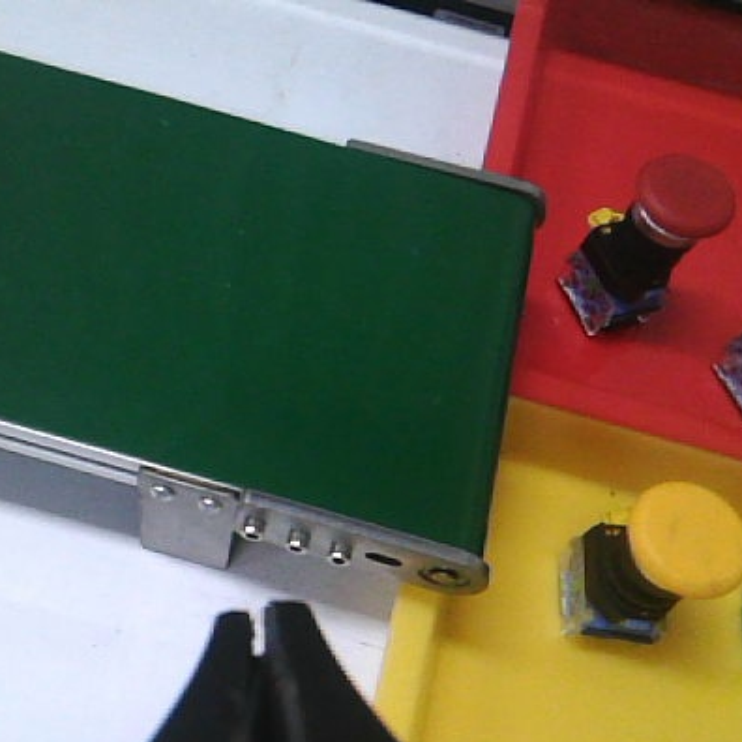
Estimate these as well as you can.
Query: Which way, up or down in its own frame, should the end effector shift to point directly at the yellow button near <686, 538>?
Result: It's down.
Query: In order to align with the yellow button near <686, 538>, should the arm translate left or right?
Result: Right, as far as I can tell.
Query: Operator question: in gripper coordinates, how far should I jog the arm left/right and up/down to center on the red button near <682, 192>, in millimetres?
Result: It's 154 mm right and 32 mm up.
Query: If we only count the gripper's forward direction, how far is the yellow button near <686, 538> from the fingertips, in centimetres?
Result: Something like 15.8 cm.
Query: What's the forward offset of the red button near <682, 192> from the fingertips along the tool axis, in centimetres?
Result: Roughly 25.7 cm ahead of the tips.
